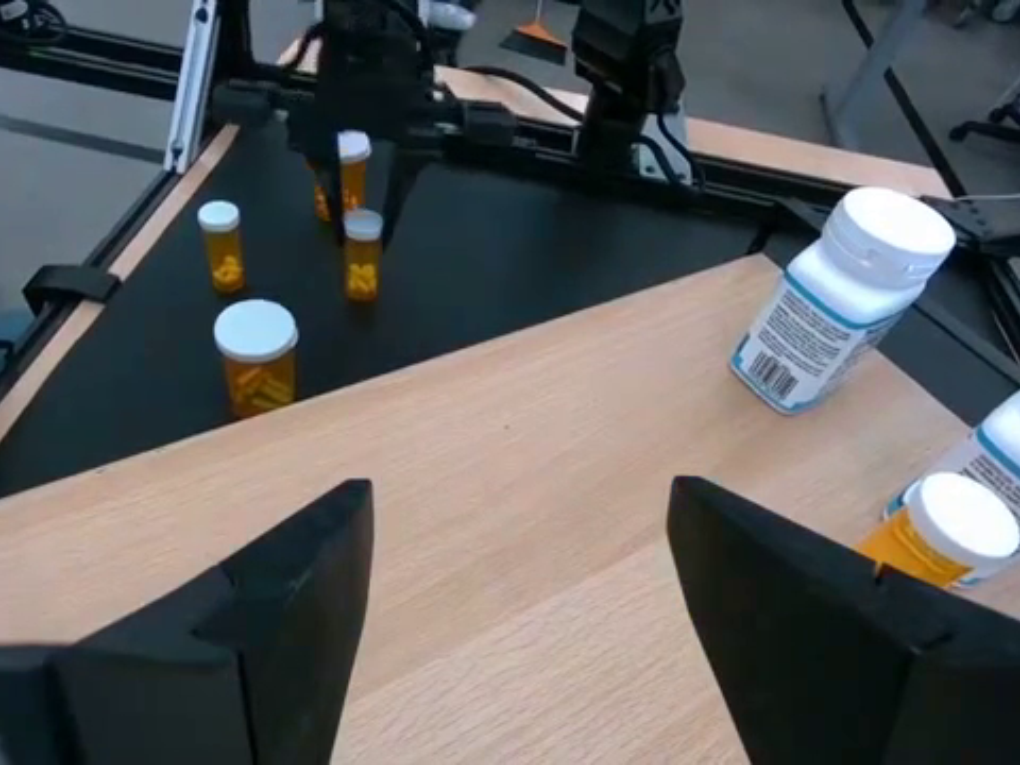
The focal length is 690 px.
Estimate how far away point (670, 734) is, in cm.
19.6
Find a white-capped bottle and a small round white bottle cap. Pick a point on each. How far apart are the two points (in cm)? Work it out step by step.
White-capped bottle: pixel (855, 279), depth ≈ 24.4 cm
Small round white bottle cap: pixel (253, 326), depth ≈ 39.2 cm
Offset in the image plane ≈ 25.8 cm
Depth offset = 39.2 − 24.4 = 14.8 cm
Total distance = √(offset in the image plane² + depth offset²) = √(25.8² + 14.8²) = 29.7 cm
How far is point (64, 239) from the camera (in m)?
1.776
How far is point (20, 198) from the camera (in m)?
1.866
